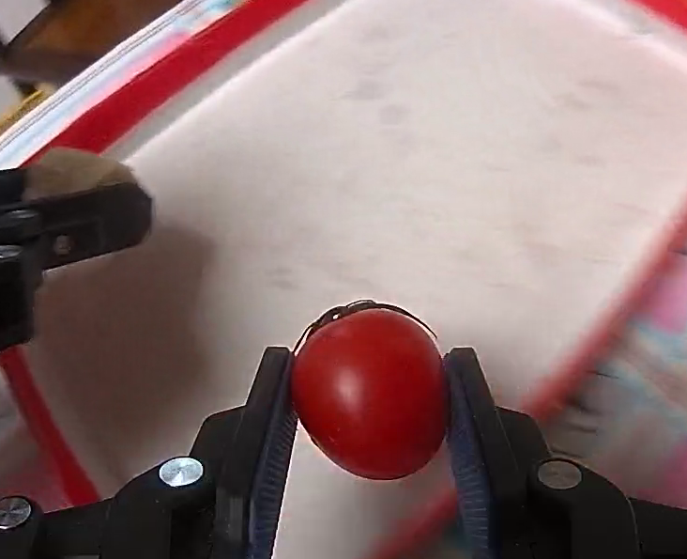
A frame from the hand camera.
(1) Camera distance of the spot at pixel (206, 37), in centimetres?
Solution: around 23.3 cm
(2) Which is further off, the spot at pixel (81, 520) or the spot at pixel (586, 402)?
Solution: the spot at pixel (586, 402)
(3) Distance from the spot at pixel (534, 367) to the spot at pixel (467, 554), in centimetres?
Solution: around 5.9 cm
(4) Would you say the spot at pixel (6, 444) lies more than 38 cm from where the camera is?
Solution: nope
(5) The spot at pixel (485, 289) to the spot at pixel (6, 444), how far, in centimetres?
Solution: around 18.3 cm
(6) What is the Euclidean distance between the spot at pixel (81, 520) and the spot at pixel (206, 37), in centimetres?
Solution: around 21.4 cm
